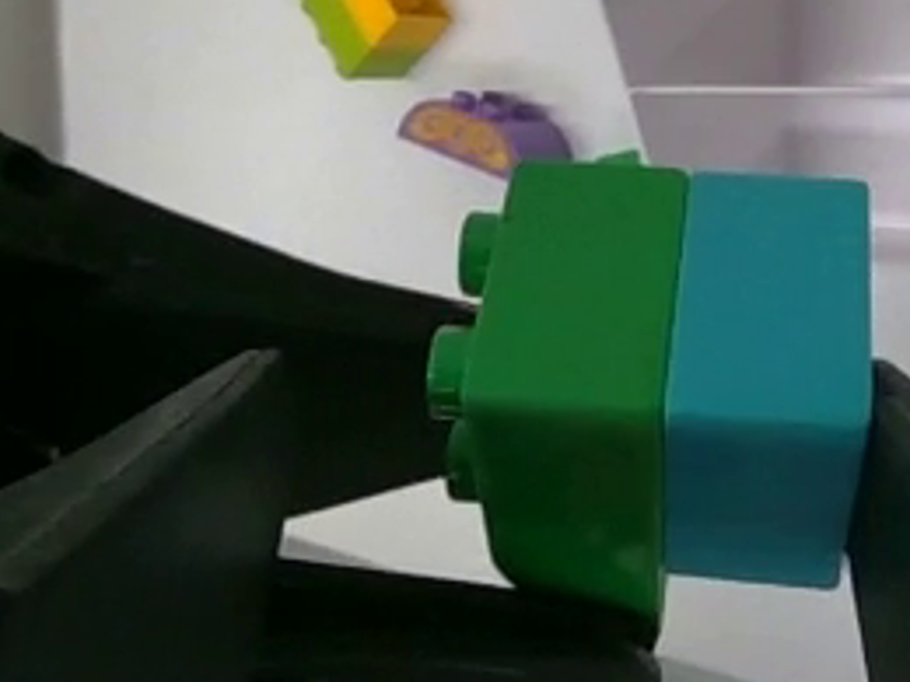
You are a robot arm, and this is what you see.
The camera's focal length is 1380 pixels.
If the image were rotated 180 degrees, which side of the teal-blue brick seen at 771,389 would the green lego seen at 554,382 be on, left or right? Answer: right
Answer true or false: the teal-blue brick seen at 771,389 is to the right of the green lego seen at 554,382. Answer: true
